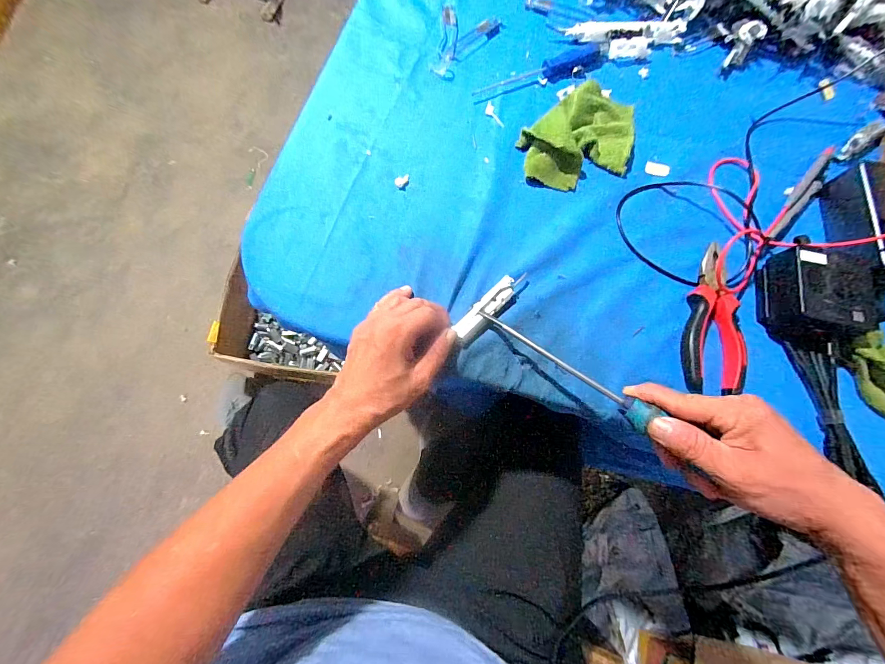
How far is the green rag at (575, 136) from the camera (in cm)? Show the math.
Opposite edges: (516, 142), (635, 142)
Actual span ≈ 13.3 cm
Span in the image = 635 - 516 = 119 px
Focal length ≈ 370 px
Depth = focal length * actual span / span in the image = 370 * 13.3 / 119 = 41.4 cm
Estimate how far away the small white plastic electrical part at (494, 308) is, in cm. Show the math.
Opposite edges: (458, 340), (524, 274)
Actual span ≈ 9.0 cm
Span in the image = sqrt((524 - 458)^2 + (340 - 274)^2) = 93 px
Depth = focal length * actual span / span in the image = 370 * 9.0 / 93 = 35.8 cm
